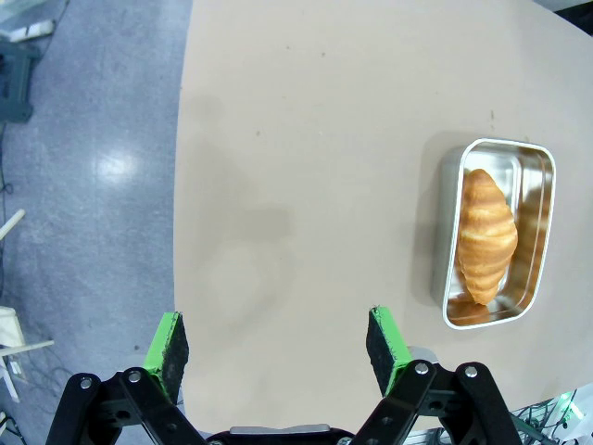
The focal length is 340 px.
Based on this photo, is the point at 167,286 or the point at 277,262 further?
the point at 167,286

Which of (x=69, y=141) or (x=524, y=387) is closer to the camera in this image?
(x=524, y=387)

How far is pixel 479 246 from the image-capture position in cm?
29.4

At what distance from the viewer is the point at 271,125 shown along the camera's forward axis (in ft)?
0.968

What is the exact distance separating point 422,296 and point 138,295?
1180 millimetres

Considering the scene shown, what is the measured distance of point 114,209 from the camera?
113.1 centimetres

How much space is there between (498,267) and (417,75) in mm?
210

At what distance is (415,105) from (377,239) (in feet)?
0.454

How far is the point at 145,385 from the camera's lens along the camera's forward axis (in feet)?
0.282

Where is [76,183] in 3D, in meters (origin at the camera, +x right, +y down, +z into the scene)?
(-0.849, -0.171, 1.098)

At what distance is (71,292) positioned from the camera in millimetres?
1202

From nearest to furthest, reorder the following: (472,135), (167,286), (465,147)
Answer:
(465,147), (472,135), (167,286)

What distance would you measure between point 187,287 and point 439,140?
0.967 ft

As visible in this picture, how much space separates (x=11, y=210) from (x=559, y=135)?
5.786 feet

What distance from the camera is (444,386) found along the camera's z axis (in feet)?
0.301

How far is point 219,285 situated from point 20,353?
179.9 cm

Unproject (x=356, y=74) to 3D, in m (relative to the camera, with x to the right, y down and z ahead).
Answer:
(0.056, -0.142, 0.288)

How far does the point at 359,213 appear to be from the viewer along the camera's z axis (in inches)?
12.61

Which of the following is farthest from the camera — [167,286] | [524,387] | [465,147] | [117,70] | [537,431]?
[167,286]

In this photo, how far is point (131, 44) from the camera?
3.254 feet

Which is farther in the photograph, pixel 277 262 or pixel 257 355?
pixel 257 355

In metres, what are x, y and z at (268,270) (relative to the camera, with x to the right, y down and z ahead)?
(-0.028, 0.042, 0.328)

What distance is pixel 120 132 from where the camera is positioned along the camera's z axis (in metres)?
1.068
